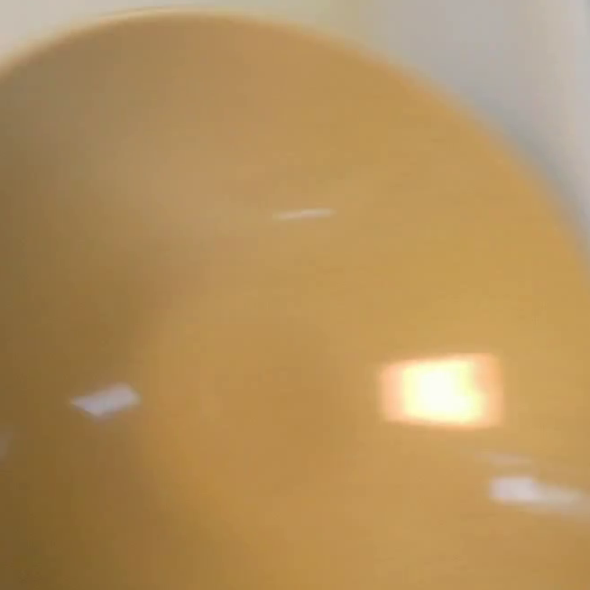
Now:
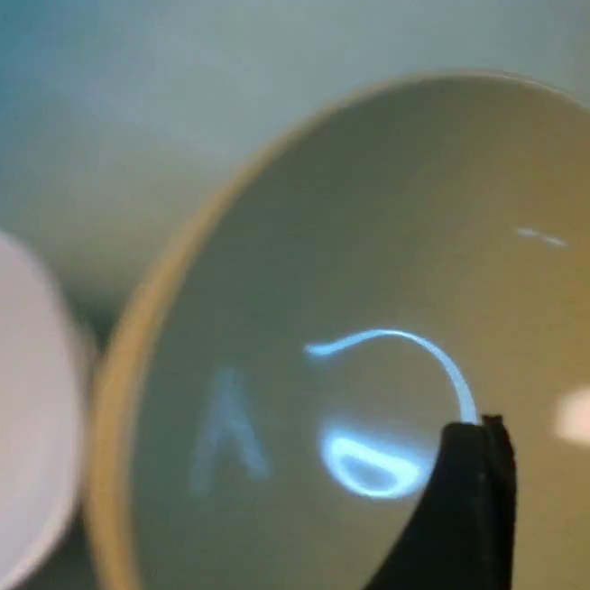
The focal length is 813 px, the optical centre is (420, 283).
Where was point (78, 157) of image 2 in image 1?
out of view
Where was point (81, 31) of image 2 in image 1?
out of view
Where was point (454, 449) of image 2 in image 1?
on the gripper
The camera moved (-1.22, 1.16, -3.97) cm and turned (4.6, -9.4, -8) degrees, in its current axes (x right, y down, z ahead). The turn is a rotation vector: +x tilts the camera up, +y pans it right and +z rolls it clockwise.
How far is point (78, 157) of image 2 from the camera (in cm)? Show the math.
Same point in image 1: out of view, so can't triangulate
Depth by eye: about 35.6 cm
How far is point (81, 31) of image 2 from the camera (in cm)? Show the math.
Same point in image 1: out of view, so can't triangulate
Depth by eye: about 36.4 cm
